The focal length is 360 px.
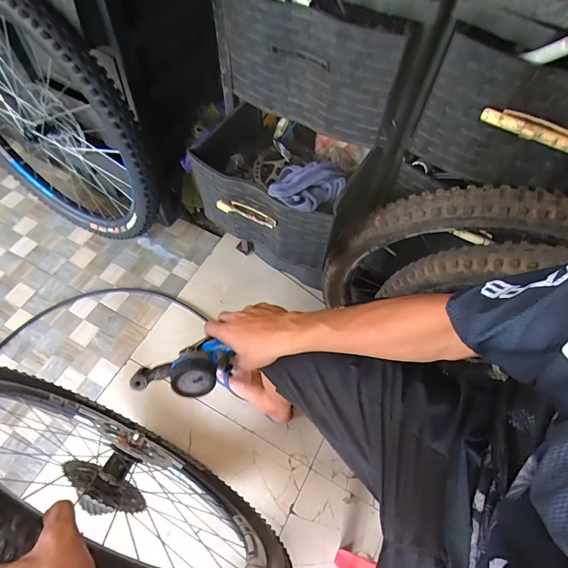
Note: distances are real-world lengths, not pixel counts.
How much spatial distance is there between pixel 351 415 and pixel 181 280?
836mm

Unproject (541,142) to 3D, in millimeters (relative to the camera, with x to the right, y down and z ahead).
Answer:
(336, -185, 475)

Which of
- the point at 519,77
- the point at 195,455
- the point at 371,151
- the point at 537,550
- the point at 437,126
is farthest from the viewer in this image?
the point at 195,455

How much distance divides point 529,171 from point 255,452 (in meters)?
0.868

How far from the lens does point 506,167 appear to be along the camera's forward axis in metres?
0.562

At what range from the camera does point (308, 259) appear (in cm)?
72.7

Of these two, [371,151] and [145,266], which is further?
[145,266]

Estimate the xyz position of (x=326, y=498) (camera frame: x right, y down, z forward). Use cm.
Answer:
(10.7, 54.3, 91.9)

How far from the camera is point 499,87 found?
47.0 cm

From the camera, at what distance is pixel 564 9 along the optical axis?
1.291 ft

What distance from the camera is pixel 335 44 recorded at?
1.722ft

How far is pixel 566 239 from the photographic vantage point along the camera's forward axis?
529 mm

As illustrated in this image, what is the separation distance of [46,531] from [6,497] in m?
0.067

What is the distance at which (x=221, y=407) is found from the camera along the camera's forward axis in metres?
0.998

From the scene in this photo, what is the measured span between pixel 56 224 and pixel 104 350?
553mm

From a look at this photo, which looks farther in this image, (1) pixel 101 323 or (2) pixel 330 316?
(1) pixel 101 323

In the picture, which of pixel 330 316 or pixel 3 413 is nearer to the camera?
pixel 330 316

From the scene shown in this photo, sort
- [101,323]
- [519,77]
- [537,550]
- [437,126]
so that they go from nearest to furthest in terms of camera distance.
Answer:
[537,550], [519,77], [437,126], [101,323]

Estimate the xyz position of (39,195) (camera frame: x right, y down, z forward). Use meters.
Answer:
(-0.834, -0.302, 1.238)

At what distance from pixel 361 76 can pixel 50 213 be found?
1.243m

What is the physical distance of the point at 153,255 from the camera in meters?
1.236

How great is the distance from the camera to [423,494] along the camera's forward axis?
0.440 metres

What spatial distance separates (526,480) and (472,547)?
4.69 inches
